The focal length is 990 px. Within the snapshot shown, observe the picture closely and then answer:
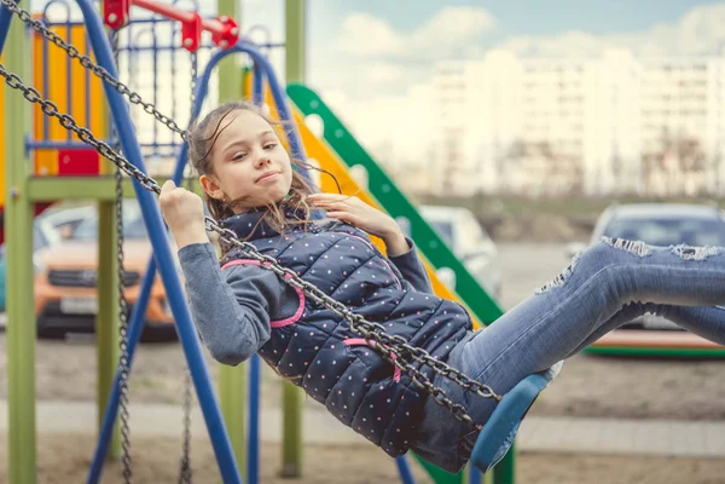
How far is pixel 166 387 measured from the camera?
804 centimetres

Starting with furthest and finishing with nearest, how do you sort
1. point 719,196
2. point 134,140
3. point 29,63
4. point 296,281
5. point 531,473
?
point 719,196, point 531,473, point 29,63, point 134,140, point 296,281

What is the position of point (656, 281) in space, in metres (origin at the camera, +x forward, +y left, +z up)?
(2.01, -0.60, -0.08)

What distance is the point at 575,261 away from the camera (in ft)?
6.90

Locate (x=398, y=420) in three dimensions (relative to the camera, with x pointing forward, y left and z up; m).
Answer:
(2.26, -0.08, -0.41)

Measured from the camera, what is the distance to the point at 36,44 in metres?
5.12

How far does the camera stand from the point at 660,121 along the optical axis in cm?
5066

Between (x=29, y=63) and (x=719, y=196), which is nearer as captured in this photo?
(x=29, y=63)

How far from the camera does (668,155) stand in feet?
151

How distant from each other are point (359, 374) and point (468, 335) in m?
0.27

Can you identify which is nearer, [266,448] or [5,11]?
[5,11]

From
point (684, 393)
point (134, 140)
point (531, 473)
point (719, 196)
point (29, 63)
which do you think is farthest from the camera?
point (719, 196)

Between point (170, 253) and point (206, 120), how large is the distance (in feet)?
1.34

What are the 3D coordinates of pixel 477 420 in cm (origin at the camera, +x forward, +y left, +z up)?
(218, -25, -39)

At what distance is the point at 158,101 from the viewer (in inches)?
191

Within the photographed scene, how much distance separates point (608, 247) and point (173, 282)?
46.3 inches

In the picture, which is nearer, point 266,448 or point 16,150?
point 16,150

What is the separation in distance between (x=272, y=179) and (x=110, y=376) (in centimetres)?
320

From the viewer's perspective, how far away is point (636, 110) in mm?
51406

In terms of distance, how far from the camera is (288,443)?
508cm

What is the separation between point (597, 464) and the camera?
207 inches

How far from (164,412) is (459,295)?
10.5 feet

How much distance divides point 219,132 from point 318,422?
4403mm
